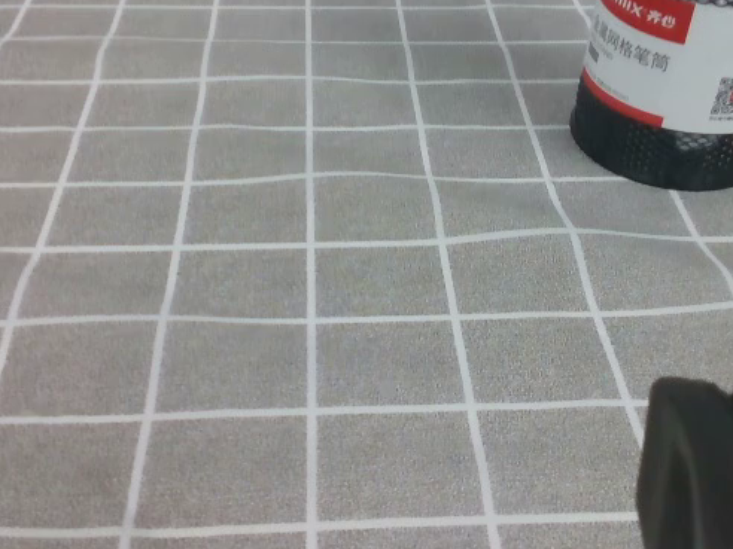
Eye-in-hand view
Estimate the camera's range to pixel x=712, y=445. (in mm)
Approx. 95 millimeters.
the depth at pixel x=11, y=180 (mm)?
Approx. 363 millimeters.
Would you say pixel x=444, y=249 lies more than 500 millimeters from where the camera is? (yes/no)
No.
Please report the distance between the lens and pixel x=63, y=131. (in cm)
Approx. 38.7 centimeters.
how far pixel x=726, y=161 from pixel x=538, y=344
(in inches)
Approx. 5.0 inches.
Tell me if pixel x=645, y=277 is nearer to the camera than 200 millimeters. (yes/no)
No.
